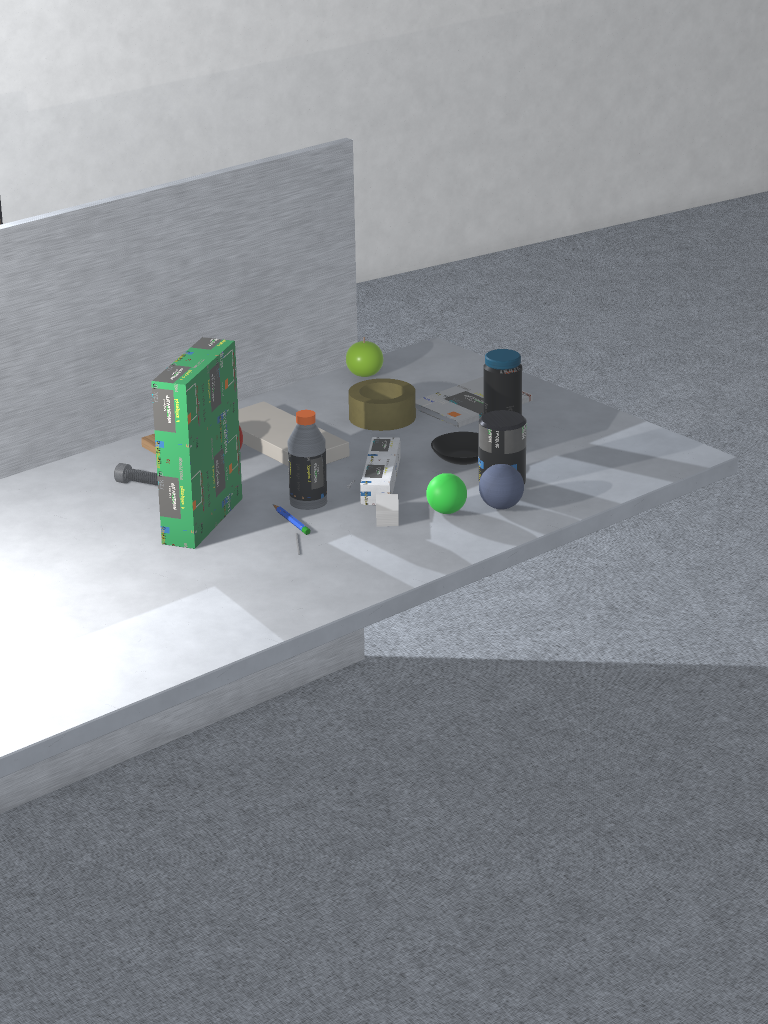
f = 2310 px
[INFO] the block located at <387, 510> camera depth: 349 centimeters
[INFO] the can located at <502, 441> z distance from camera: 356 centimeters
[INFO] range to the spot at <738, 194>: 743 centimeters
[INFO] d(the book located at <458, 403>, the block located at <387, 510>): 47 centimeters
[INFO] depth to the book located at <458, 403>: 390 centimeters
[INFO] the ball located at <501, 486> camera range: 350 centimeters
